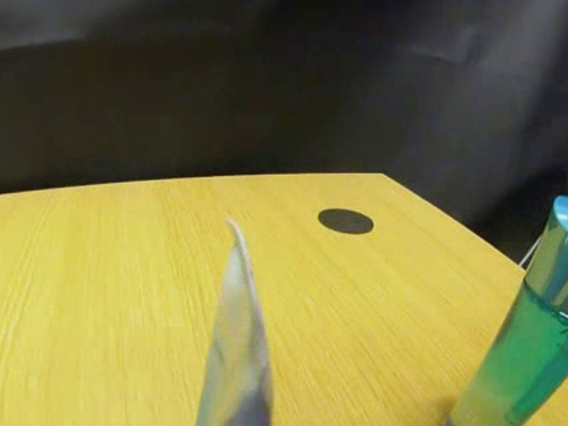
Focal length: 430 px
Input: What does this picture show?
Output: A light wood-coloured tabletop with a dark round disc on it, a blue-green transparent bottle at the right edge, a pale pointed object at the bottom, and a black backdrop behind.
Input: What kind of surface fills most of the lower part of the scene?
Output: It is a yellowish, wood-grained tabletop.
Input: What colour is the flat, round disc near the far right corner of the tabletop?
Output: Black or dark grey
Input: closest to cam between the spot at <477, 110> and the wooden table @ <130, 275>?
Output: the wooden table @ <130, 275>
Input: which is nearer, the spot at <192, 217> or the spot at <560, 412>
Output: the spot at <560, 412>
